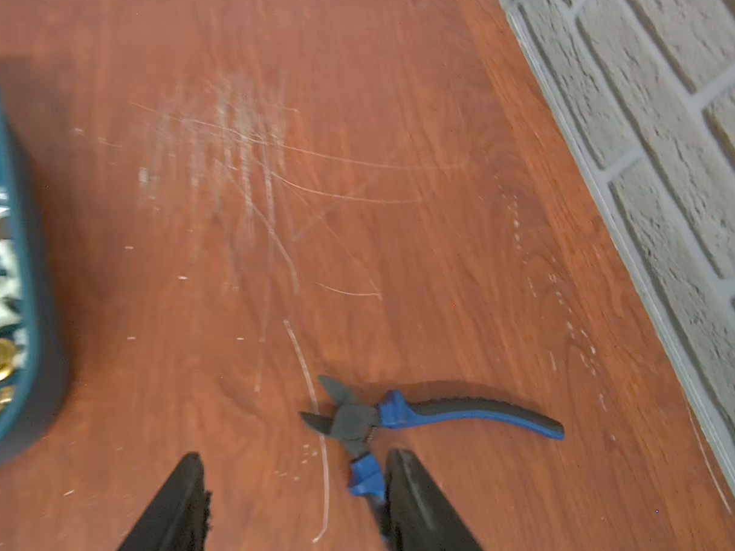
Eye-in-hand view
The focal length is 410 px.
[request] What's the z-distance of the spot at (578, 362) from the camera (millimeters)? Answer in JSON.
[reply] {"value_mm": 305}
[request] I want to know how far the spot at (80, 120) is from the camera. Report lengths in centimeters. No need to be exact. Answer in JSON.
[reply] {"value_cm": 28}
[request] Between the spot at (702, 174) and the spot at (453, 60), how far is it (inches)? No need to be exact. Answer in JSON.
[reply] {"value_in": 8}
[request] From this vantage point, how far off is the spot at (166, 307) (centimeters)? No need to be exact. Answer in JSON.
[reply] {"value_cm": 25}
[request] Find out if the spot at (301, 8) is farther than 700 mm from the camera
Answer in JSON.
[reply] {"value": false}
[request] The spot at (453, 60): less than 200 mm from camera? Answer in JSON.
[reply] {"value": false}
